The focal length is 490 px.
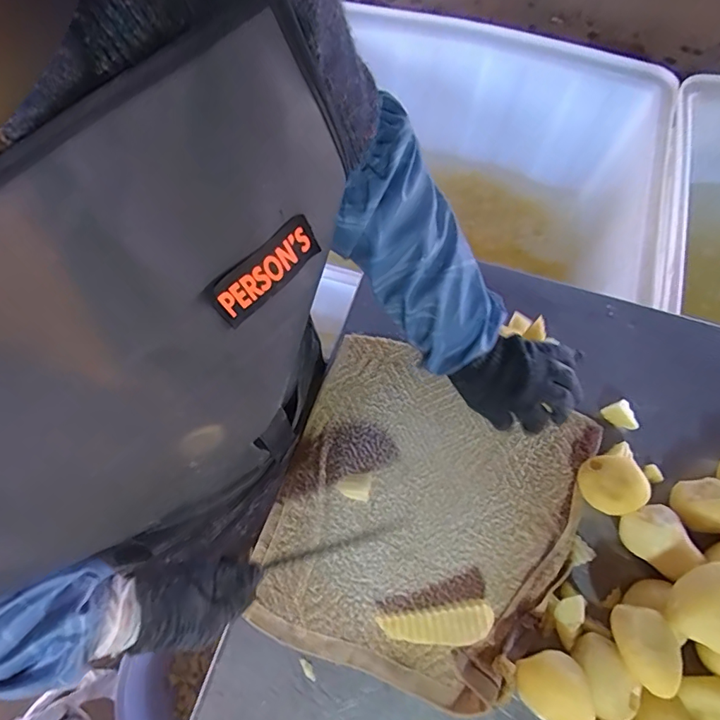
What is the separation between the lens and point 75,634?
0.342 meters

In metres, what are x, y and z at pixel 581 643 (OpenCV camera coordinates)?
(0.213, 0.273, 0.468)

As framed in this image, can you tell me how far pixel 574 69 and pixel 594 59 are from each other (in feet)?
0.155

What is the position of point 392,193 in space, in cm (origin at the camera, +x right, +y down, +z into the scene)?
(2.7, -13.7, 40.2)

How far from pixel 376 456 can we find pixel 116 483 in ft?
1.101

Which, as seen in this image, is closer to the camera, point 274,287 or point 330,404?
point 274,287

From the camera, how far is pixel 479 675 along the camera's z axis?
1.496 ft

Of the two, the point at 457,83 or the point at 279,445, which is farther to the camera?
the point at 457,83

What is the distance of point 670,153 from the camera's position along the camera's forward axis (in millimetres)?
967

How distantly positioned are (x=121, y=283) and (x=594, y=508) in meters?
0.499

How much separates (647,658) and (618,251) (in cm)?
89.5

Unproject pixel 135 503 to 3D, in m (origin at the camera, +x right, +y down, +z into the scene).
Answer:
(-0.124, 0.079, 0.268)

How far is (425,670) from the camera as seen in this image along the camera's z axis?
1.541ft

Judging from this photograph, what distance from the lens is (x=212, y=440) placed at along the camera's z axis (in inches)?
10.80

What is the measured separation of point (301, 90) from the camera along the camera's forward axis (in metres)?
0.219

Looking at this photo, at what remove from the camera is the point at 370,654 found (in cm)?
47.7

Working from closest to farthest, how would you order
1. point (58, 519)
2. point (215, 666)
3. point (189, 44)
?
1. point (189, 44)
2. point (58, 519)
3. point (215, 666)

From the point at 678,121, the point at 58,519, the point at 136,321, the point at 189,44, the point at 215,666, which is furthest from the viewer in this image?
the point at 678,121

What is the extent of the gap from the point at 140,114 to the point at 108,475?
16.9 centimetres

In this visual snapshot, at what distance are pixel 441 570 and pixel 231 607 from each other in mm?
215

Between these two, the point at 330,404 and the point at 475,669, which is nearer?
the point at 475,669

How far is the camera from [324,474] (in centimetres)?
54.4

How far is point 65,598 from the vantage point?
0.350 metres
